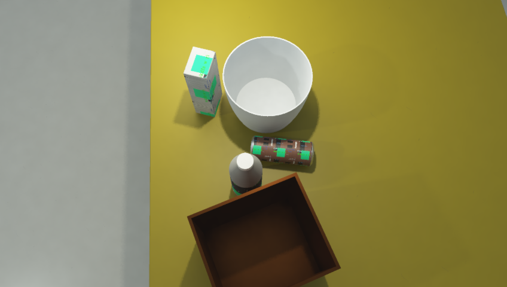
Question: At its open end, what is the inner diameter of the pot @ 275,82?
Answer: 17.7 cm.

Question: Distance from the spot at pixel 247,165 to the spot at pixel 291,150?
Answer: 16.6 cm.

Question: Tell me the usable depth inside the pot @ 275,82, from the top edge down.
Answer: 13.9 cm.

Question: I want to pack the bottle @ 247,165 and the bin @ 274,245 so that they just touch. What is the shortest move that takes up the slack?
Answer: 2.3 cm.

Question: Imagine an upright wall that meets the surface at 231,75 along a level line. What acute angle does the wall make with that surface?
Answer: 7 deg.

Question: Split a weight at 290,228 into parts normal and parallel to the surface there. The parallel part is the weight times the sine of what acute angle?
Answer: 0 deg.

